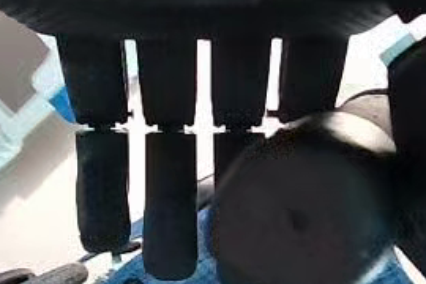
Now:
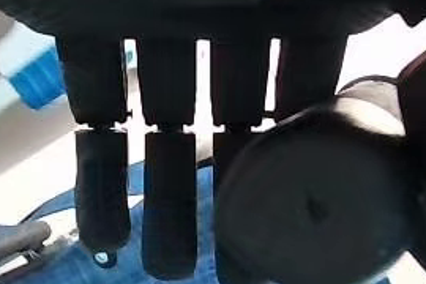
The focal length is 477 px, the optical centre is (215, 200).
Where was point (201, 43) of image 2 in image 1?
on the gripper
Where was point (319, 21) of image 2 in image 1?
on the gripper
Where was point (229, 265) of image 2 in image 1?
on the gripper
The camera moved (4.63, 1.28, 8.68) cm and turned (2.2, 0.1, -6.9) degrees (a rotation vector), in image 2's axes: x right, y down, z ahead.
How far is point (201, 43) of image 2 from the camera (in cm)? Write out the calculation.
Match in image 1: it moves with the camera, so can't triangulate
Estimated depth ≈ 10.4 cm
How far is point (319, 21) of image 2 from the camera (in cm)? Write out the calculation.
Match in image 1: it moves with the camera, so can't triangulate
Estimated depth ≈ 7.8 cm
